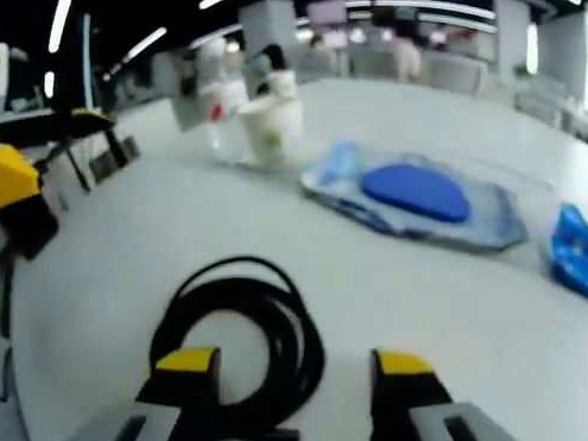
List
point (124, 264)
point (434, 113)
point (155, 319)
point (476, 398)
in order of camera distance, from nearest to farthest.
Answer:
point (476, 398) < point (155, 319) < point (124, 264) < point (434, 113)

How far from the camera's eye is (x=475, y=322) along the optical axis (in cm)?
11.9

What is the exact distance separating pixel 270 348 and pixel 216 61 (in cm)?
31.5

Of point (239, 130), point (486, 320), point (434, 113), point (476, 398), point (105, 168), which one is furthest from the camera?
point (105, 168)

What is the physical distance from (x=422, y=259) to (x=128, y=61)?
19.922 ft

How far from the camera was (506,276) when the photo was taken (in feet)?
0.453

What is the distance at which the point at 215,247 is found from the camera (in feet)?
0.677

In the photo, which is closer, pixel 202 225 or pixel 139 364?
pixel 139 364

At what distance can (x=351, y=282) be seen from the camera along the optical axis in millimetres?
161

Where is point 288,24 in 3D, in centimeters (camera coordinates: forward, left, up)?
(396.7, 10.0, 397.5)

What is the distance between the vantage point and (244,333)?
5.54 inches

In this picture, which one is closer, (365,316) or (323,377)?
(323,377)

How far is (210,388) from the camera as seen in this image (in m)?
0.073

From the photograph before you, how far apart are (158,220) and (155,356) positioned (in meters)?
0.169

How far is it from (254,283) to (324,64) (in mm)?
2858

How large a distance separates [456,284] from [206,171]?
1.055ft

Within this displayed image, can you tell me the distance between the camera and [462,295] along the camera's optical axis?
13.7cm

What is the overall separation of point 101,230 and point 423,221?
37.1 cm

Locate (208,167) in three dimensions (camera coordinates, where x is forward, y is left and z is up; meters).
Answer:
(0.346, 0.123, 0.079)

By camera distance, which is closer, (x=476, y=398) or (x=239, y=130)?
(x=476, y=398)

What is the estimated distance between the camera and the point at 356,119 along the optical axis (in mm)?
436

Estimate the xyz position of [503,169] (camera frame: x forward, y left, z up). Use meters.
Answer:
(0.258, -0.290, 0.078)

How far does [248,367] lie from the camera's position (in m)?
0.123
